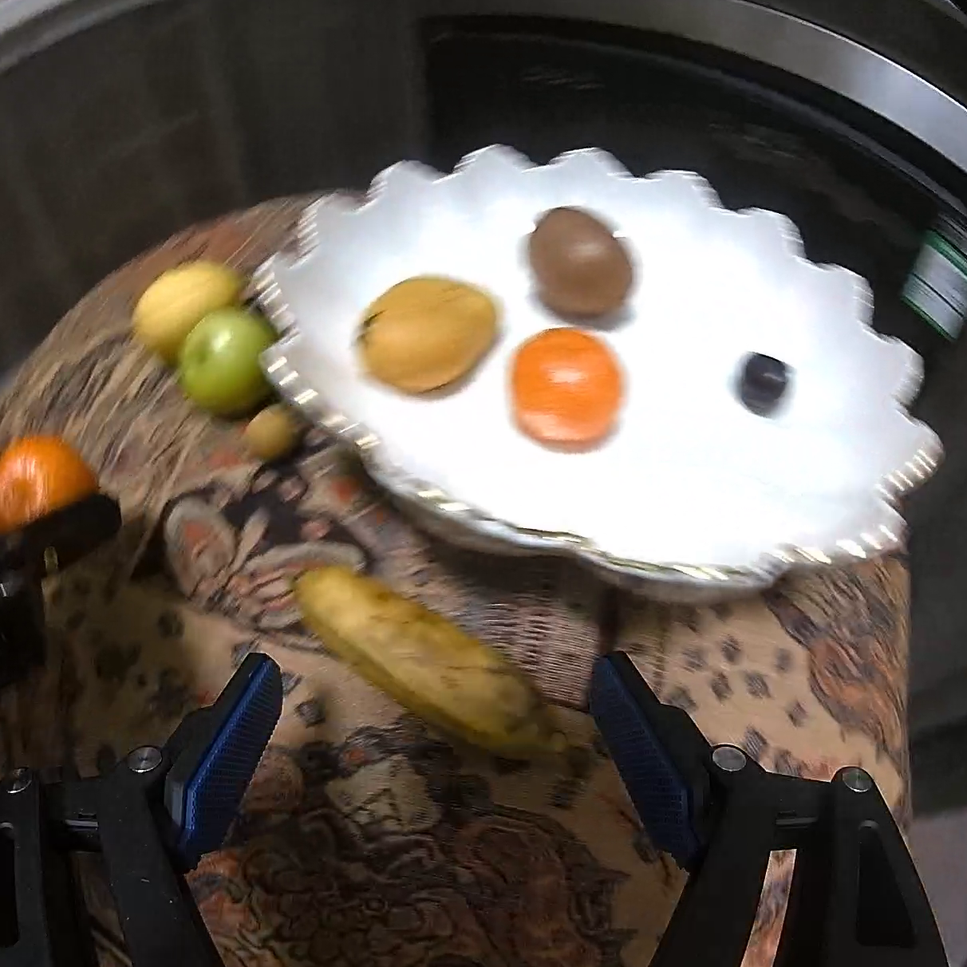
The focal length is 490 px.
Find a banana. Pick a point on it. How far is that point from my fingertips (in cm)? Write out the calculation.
Where the fingertips would meet: at (438, 660), depth ≈ 12.9 cm
Banana: at (428, 663), depth ≈ 13.0 cm
Forward = object depth − fingertip depth = 13.0 − 12.9 = 0.1 cm
Right of the fingertips ≈ -0.3 cm
Down from the fingertips ≈ 0.1 cm
Total distance = √(forward² + right² + down²) = √(0.1² + (-0.3)² + 0.1²) = 0.3 cm
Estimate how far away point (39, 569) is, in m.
0.100
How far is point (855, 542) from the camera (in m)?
0.093
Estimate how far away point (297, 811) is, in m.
0.128
